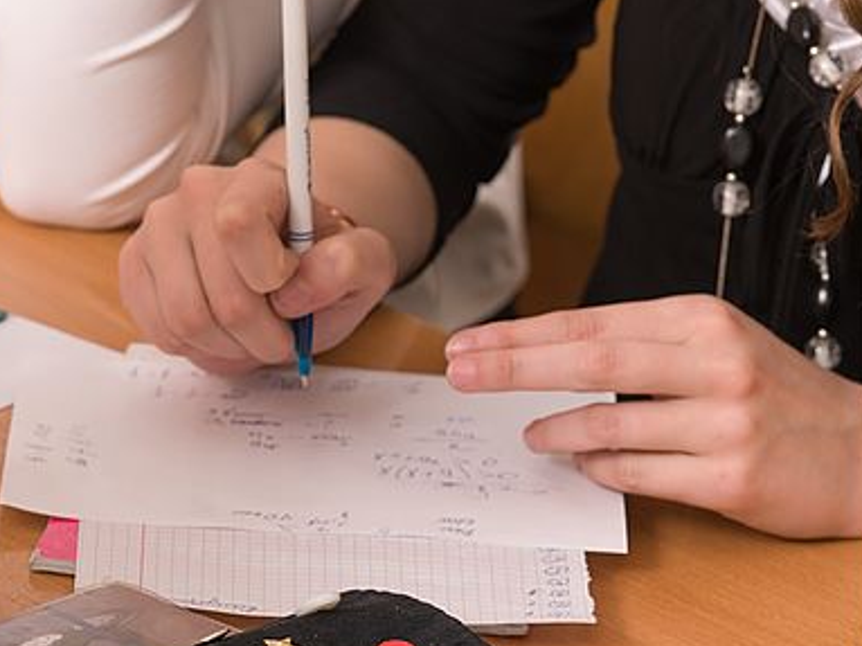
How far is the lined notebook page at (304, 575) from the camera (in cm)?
161.4
